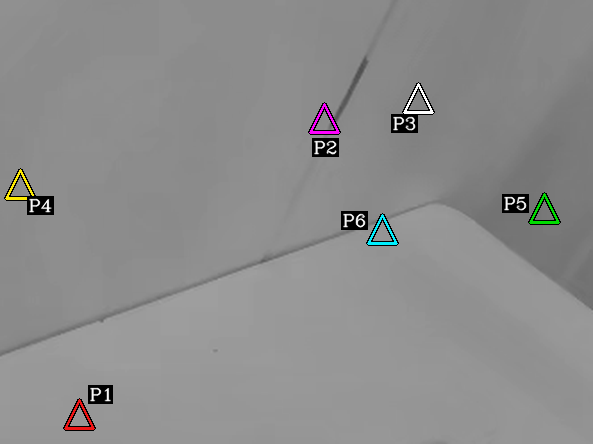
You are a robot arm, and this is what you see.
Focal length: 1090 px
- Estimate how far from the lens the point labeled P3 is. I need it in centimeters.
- Relative to the camera, the point labeled P3 sits at a depth of 68.8 centimeters.
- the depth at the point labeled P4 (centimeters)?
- The range from the camera to the point labeled P4 is 44.2 centimeters.
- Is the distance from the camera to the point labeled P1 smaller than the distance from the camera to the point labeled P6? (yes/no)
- yes
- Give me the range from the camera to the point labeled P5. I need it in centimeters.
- In this image, the depth of the point labeled P5 is roughly 109.4 centimeters.
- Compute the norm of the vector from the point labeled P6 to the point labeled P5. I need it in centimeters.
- The distance from the point labeled P6 to the point labeled P5 is 35.8 centimeters.
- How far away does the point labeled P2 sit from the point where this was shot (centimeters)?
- The picture puts the point labeled P2 at a depth of 60.8 centimeters.
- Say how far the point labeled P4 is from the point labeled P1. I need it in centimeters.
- From the point labeled P4 to the point labeled P1 it is 13.0 centimeters.
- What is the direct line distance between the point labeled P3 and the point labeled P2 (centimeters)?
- The segment joining the point labeled P3 and the point labeled P2 has a length of 10.1 centimeters.
